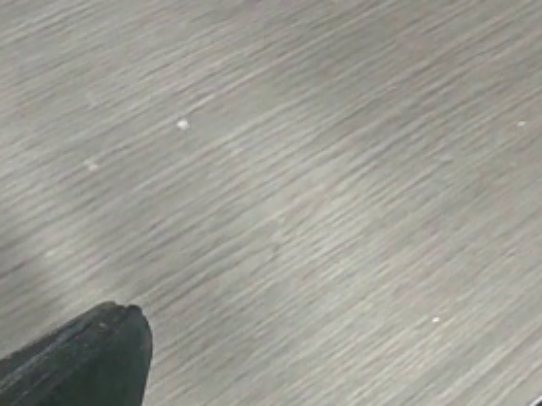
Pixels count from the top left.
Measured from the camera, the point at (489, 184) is 0.333 meters away.
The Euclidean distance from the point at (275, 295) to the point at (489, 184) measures 0.104 meters.
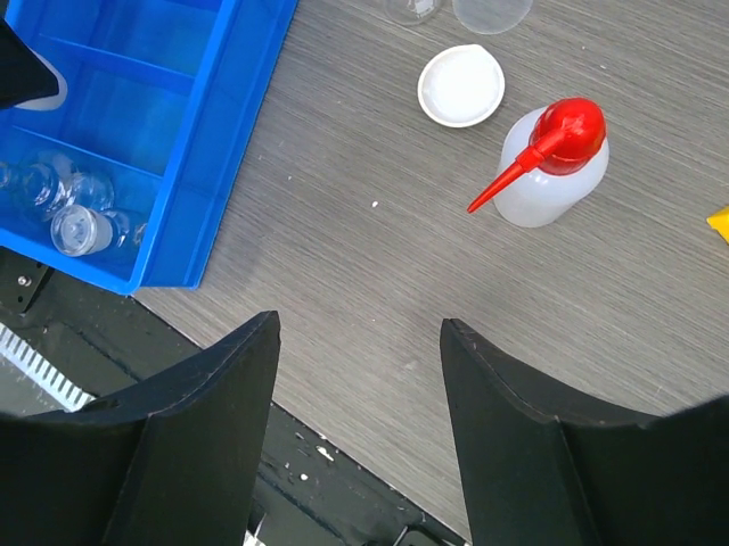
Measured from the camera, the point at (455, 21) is 0.368 meters away.
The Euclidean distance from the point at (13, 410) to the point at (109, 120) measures 0.307 meters.
